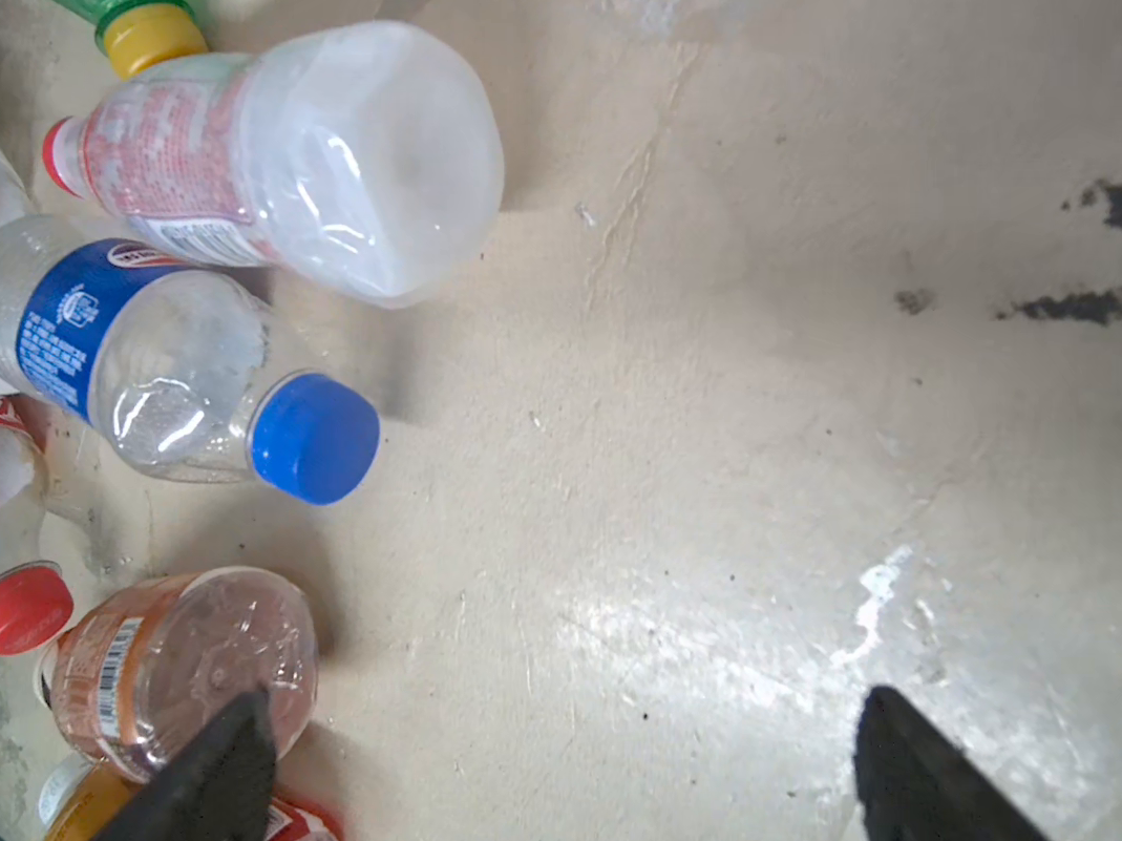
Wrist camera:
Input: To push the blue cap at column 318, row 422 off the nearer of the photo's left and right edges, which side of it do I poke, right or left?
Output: right
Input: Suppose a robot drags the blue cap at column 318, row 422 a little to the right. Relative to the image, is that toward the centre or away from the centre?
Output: toward the centre
